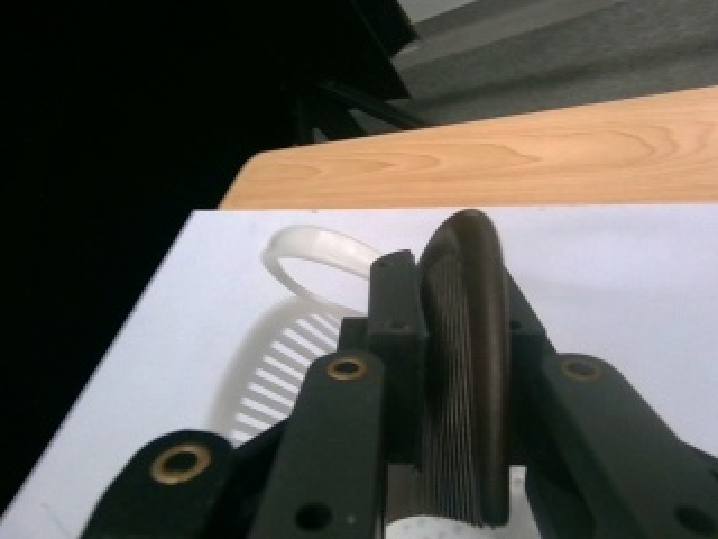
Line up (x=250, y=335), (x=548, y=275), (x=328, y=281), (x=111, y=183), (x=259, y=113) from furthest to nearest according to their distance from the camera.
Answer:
1. (x=259, y=113)
2. (x=111, y=183)
3. (x=328, y=281)
4. (x=548, y=275)
5. (x=250, y=335)

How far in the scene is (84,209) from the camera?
1077 mm

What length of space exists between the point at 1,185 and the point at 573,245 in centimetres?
107.5

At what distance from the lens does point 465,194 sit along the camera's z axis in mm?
346

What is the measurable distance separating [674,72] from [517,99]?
0.376 metres

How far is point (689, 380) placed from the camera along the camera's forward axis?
18.7 cm

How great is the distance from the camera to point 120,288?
1141 mm

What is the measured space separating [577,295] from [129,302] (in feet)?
3.678

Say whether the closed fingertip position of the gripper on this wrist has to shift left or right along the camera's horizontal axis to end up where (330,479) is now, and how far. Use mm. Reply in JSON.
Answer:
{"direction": "left", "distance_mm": 19}

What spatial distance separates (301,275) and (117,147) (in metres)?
0.933

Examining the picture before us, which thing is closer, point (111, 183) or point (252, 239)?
point (252, 239)

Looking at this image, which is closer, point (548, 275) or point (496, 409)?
point (496, 409)

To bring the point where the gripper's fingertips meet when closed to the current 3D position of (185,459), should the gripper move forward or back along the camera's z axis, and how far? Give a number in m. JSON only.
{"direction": "back", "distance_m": 0.053}

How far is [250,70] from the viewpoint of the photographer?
1368 millimetres

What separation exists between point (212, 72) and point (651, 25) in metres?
1.110

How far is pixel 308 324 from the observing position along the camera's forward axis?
0.223 meters

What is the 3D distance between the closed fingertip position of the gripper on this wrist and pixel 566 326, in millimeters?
147

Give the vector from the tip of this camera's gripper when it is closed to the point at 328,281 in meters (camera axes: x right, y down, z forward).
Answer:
(-0.037, 0.003, 0.247)

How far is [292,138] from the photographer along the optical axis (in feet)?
4.951

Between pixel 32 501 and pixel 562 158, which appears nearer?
pixel 562 158

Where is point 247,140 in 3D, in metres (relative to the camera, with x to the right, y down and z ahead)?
(-0.308, -0.361, 1.385)

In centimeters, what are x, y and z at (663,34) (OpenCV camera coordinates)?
(72.9, -56.3, 111.5)

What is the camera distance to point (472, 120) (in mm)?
1365

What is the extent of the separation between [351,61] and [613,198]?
120.1 centimetres

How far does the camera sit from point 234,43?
4.332 feet

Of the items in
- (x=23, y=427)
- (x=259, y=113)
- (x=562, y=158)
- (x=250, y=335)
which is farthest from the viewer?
(x=259, y=113)

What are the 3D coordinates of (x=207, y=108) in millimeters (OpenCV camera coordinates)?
(-388, -414, 1281)
